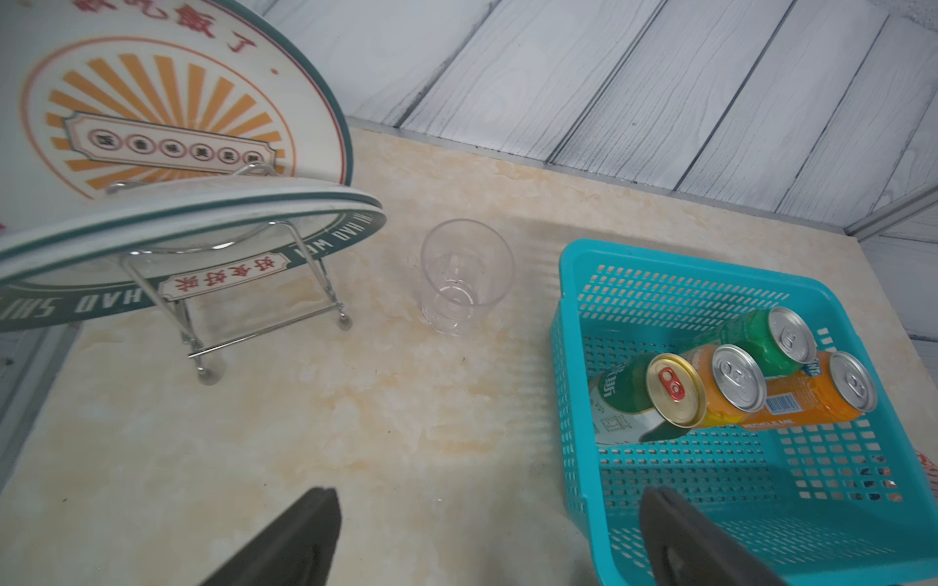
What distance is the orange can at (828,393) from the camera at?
29.6 centimetres.
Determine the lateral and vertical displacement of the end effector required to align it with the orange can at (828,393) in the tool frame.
Right: 31.7 centimetres / down: 11.0 centimetres.
